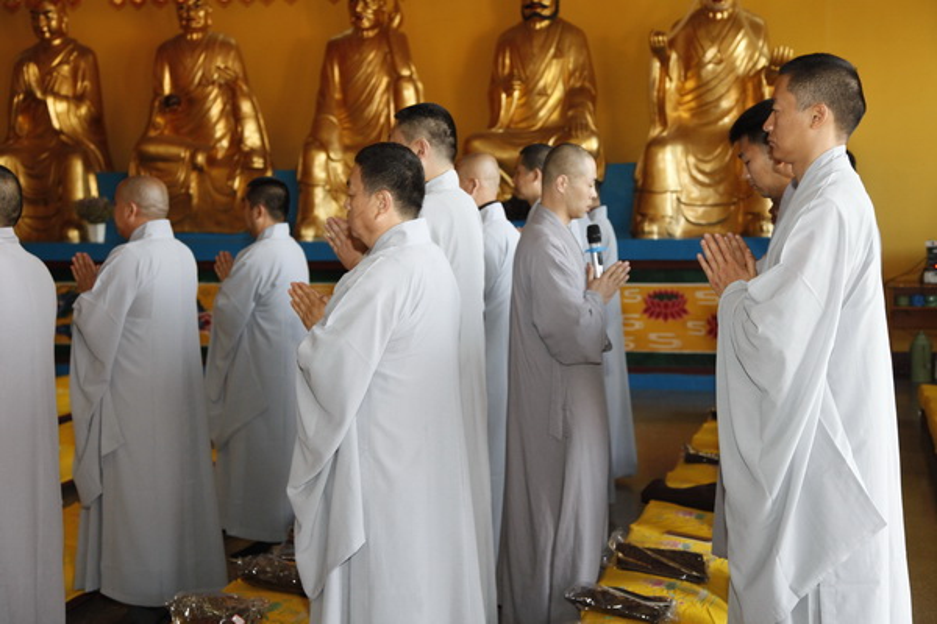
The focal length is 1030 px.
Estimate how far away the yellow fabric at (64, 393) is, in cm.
584.0
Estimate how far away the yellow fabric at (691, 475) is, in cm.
462.5
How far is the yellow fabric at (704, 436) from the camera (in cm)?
519.9
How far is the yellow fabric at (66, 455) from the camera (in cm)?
504.7
